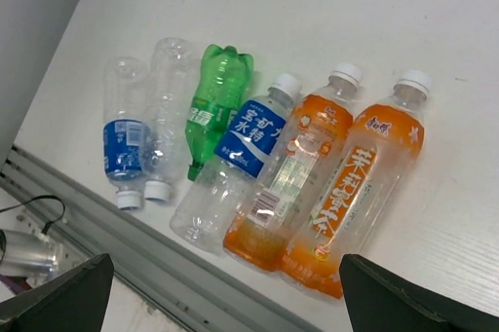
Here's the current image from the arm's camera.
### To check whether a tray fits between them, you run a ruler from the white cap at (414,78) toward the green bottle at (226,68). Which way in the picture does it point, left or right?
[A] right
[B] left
[B]

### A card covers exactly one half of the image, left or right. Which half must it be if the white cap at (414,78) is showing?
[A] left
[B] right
[A]

